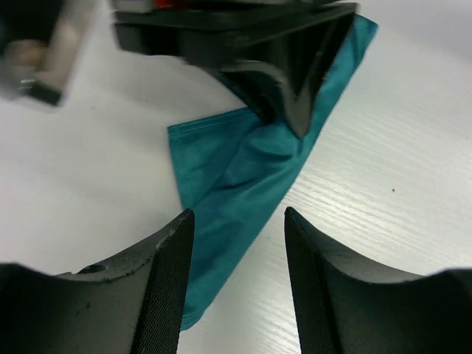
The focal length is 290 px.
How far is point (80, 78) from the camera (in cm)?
21.3
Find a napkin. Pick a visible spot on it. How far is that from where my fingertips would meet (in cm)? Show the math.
Where the fingertips would meet: at (236, 214), depth ≈ 14.9 cm
Napkin: at (236, 185), depth ≈ 18.5 cm
Forward = object depth − fingertip depth = 18.5 − 14.9 = 3.6 cm
Right of the fingertips ≈ -0.1 cm
Down from the fingertips ≈ -1.4 cm
Straight-line distance = √(forward² + right² + down²) = √(3.6² + (-0.1)² + (-1.4)²) = 3.9 cm
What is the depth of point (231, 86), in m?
0.16
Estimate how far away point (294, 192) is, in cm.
20.6
